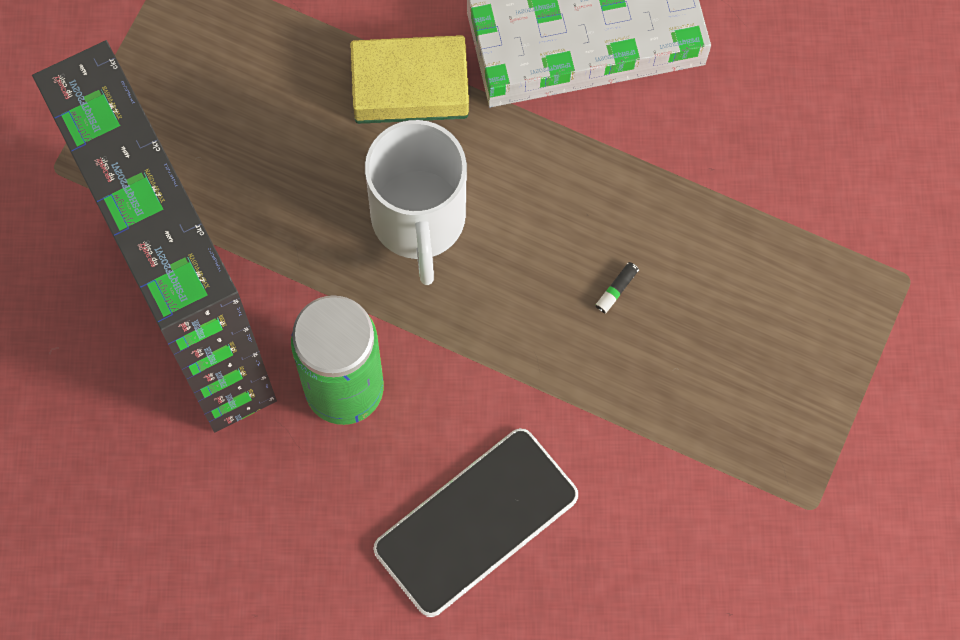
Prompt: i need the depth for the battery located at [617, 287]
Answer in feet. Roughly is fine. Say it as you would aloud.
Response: five feet

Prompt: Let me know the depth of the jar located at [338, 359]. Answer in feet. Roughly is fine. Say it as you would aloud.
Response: four feet

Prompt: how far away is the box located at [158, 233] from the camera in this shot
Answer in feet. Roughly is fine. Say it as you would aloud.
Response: four feet

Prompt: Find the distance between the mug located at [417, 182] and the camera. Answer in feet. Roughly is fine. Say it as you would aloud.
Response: five feet

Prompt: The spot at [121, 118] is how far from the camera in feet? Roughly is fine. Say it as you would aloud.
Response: four feet

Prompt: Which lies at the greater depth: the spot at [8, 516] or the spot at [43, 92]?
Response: the spot at [8, 516]

